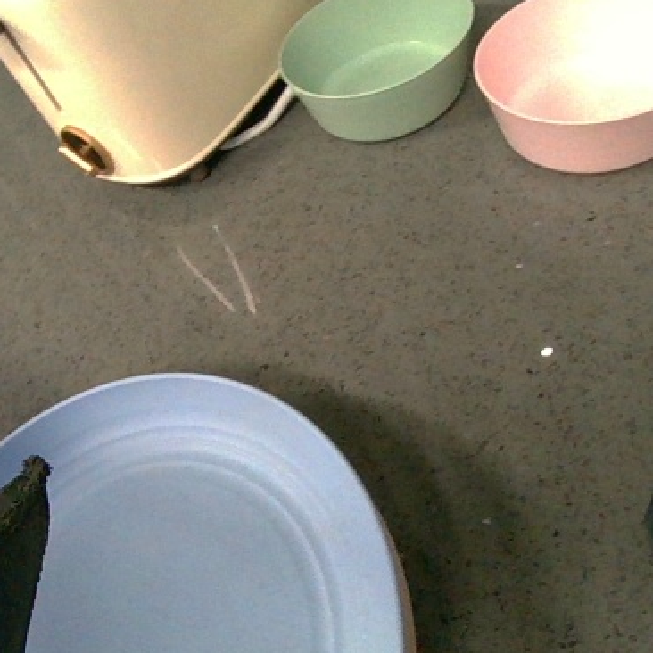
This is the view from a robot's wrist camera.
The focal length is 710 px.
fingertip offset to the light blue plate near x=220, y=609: 3 cm to the left, 16 cm down, 11 cm forward
